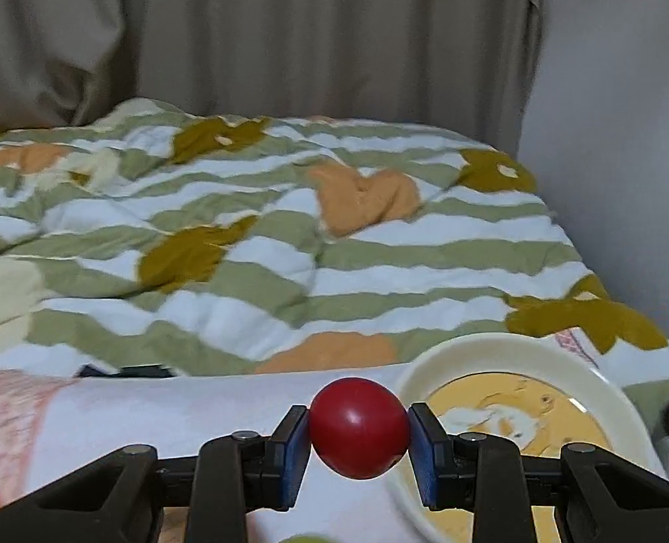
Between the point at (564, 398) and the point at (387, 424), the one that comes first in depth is the point at (387, 424).
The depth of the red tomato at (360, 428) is 130 mm.
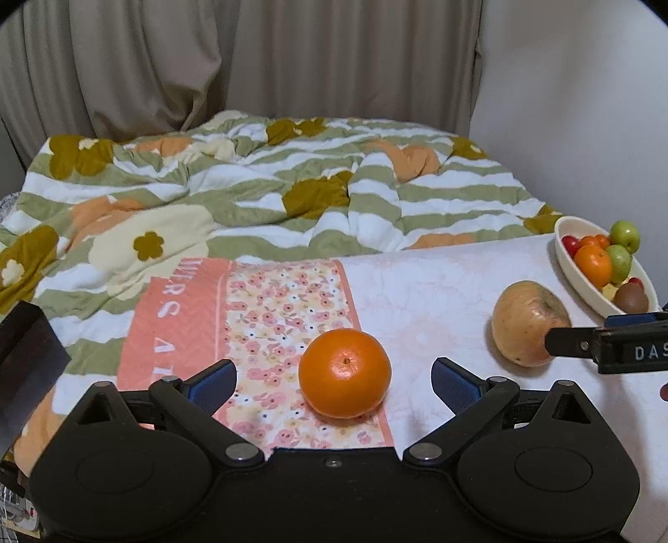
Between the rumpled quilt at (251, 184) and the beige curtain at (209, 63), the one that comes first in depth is the rumpled quilt.
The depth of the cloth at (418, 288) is 283 mm.
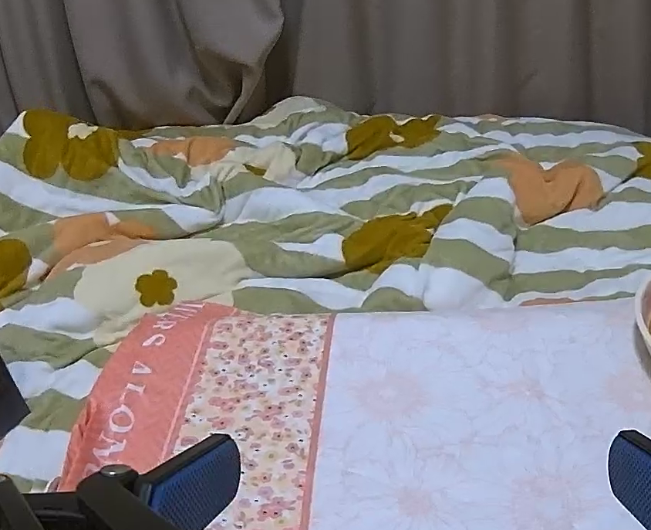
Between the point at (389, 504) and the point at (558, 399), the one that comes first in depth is the point at (389, 504).
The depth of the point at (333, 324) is 503 mm.
